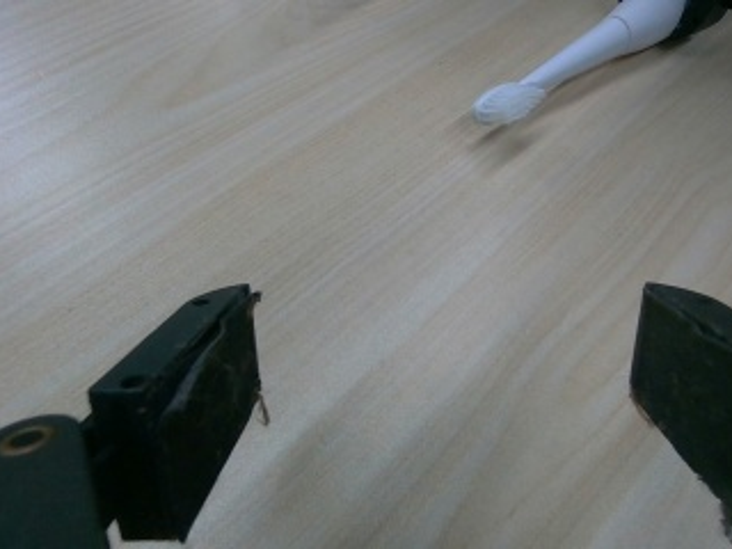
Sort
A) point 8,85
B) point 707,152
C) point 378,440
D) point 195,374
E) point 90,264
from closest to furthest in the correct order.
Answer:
1. point 195,374
2. point 378,440
3. point 90,264
4. point 707,152
5. point 8,85

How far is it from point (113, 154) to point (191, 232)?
0.05m

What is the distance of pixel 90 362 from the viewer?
0.14 m

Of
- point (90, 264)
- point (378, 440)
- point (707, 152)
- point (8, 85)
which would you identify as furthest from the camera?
point (8, 85)

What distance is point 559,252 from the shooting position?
0.16m

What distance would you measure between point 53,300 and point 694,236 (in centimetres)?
20.4

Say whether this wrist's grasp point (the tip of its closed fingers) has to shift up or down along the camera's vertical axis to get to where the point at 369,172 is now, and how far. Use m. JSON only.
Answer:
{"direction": "up", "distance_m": 0.044}

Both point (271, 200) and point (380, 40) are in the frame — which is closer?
point (271, 200)

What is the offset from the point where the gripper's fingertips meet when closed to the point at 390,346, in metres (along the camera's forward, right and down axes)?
(0.028, -0.012, 0.013)

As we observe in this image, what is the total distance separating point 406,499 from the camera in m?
0.12

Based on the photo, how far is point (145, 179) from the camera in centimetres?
17.7

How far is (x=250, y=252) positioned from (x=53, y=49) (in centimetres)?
14.1

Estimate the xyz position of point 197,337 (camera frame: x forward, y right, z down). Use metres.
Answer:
(0.077, -0.025, 0.009)

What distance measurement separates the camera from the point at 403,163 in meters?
0.18

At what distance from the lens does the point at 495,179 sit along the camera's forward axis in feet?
0.57

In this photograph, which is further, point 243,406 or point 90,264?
point 90,264

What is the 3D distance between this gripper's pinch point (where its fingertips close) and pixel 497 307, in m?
0.04

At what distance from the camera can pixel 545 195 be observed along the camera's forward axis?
0.17 metres

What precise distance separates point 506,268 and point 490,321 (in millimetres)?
20

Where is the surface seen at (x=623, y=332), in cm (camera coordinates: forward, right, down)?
(14.1, 7.6, 1.7)

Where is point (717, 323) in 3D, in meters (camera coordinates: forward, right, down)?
(0.072, 0.054, 0.008)

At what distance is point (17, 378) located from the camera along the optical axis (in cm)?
13.9

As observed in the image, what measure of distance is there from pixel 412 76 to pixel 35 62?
0.15m

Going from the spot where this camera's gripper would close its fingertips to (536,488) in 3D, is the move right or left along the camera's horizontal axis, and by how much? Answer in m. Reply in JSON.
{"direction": "right", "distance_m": 0.023}

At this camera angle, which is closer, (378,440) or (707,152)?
(378,440)

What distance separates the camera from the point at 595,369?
135mm

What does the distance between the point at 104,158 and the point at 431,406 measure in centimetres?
14.3
